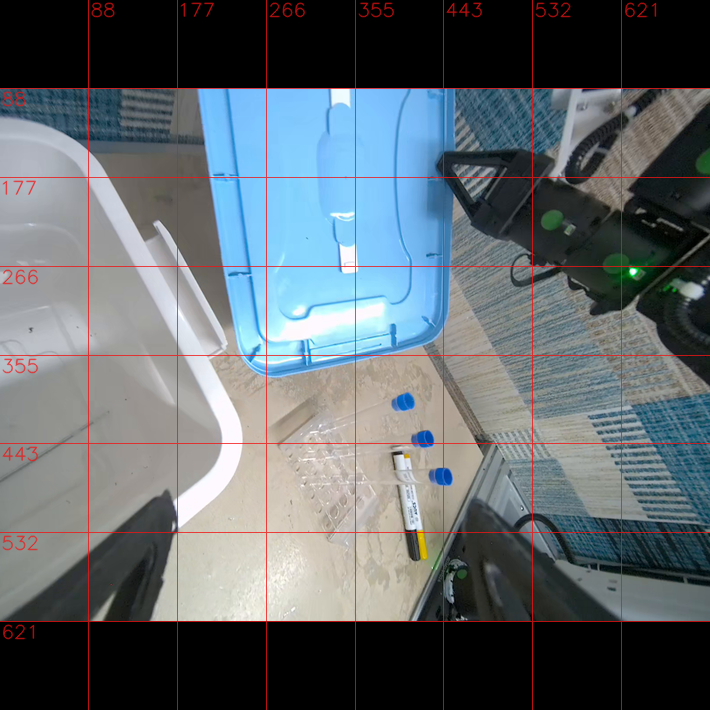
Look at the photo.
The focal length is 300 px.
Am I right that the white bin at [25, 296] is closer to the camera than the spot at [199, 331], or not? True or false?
false

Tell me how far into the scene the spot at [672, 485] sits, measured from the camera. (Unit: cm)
It's about 56.3cm away.

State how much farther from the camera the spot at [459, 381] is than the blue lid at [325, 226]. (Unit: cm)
The spot at [459, 381] sits 42.9cm further back.

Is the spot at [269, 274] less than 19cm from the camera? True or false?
false

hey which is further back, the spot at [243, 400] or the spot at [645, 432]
The spot at [645, 432] lies farther out.

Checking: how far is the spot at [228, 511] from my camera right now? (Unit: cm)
About 31.6cm from the camera.

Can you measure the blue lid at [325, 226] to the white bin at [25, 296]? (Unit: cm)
roughly 28.4cm

